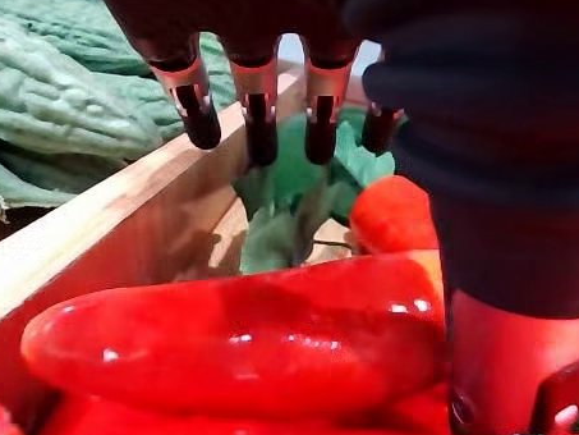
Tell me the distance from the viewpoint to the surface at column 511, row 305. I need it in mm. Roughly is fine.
59
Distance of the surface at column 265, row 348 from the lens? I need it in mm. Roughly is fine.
79
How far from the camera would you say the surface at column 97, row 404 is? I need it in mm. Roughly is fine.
79
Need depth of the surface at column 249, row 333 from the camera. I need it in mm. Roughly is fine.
81
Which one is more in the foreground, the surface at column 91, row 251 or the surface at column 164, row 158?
surface at column 91, row 251
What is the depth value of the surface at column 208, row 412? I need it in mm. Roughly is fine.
78
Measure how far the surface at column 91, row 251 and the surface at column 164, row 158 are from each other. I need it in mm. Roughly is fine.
62
